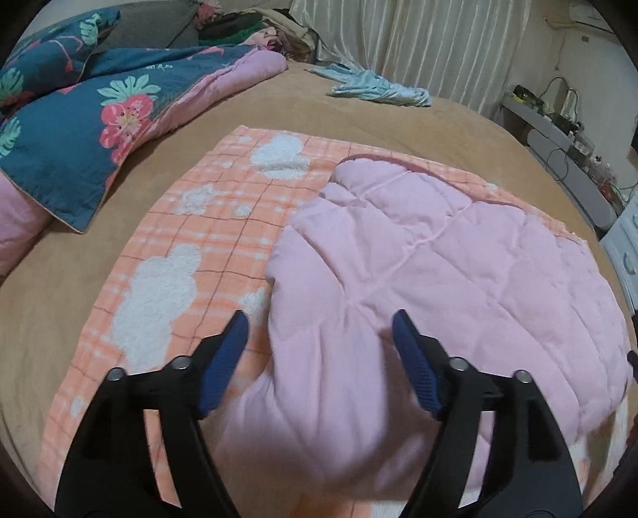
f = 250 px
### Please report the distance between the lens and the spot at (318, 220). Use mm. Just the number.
173

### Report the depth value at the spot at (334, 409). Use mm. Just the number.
91

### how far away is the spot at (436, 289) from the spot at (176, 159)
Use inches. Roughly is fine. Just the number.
18

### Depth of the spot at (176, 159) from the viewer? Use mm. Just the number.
372

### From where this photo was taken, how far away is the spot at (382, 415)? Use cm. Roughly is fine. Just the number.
9

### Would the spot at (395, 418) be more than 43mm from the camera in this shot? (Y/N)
Y

